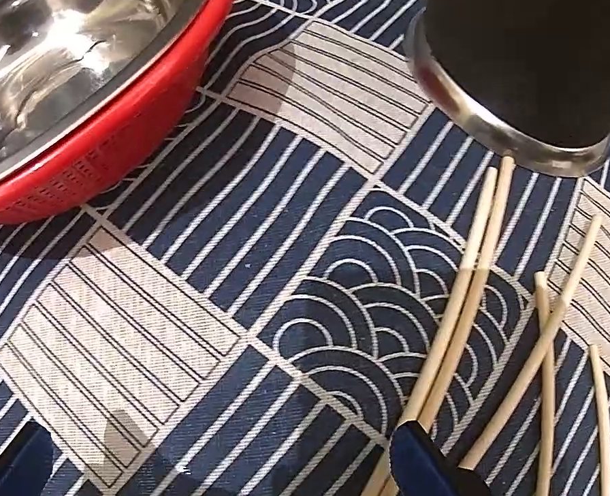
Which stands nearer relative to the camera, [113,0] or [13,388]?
[13,388]

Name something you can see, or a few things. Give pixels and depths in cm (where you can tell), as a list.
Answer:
- red colander [58,68]: 17.0 cm
- tall black cup [554,1]
- blue patterned tablecloth [152,300]: 14.1 cm

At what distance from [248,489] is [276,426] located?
0.89 inches

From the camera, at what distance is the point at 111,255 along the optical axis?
147 millimetres

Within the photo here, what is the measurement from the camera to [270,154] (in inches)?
6.41

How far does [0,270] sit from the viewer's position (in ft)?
0.476

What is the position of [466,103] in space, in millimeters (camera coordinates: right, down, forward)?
(72, -63, 166)

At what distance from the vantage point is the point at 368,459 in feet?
0.397

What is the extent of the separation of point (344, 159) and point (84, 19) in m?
0.147

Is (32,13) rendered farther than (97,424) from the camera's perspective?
Yes

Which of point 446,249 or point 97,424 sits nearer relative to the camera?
point 97,424

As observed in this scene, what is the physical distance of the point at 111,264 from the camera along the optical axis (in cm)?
14.6

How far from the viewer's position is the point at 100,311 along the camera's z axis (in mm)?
139

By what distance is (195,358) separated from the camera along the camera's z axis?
0.133m

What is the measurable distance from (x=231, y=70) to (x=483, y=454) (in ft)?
0.610

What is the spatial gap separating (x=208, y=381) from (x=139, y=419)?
0.027 metres

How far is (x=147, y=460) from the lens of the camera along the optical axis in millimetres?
119

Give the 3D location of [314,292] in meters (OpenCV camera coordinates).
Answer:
(0.003, 0.015, 0.142)
